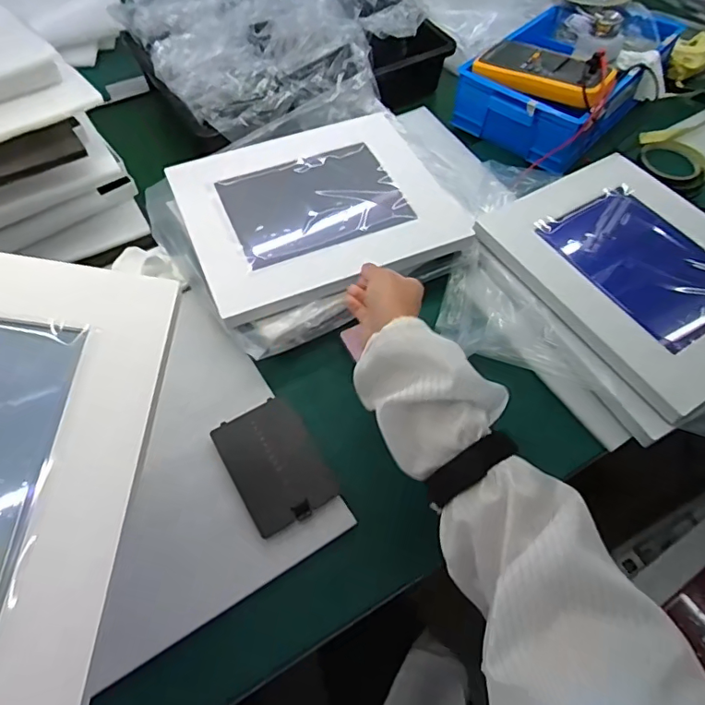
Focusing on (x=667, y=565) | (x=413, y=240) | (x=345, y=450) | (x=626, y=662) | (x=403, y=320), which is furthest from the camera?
(x=667, y=565)

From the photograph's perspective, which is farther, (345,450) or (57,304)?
(345,450)

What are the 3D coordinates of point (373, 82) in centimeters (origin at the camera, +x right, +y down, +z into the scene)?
(2.9, -38.3, 72.8)

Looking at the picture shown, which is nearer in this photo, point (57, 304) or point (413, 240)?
point (57, 304)

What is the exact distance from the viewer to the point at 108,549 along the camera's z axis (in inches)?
11.28

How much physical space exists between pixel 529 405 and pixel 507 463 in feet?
0.646

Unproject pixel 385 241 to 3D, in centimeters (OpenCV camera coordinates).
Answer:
(3.7, -12.6, 58.3)

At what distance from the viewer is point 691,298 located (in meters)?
0.570

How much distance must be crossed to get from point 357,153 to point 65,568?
0.556 metres

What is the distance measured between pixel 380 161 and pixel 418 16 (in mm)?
312

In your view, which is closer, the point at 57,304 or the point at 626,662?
the point at 626,662

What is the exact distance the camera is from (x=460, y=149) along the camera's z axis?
730mm

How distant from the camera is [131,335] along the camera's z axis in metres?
0.340

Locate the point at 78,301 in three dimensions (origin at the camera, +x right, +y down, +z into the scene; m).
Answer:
(-0.183, -0.034, 0.343)

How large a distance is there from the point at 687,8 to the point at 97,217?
44.92 inches

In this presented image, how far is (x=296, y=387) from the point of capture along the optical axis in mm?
547

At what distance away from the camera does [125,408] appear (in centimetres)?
32.0

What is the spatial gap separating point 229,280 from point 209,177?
0.533ft

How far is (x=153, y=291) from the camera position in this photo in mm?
355

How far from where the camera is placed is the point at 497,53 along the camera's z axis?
73.3cm

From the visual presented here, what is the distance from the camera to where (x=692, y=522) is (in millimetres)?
873

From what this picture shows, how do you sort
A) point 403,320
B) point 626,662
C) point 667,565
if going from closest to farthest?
point 626,662 < point 403,320 < point 667,565

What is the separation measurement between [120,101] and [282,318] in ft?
1.806
